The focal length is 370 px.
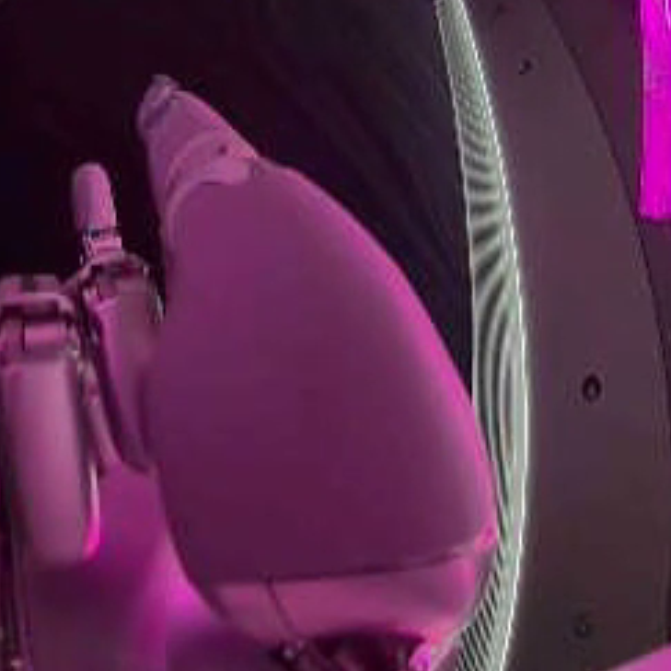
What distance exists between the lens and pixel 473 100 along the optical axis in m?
2.05

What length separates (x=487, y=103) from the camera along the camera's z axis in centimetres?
197.6

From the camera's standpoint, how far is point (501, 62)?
1953 mm

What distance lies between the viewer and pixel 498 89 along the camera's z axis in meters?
1.94
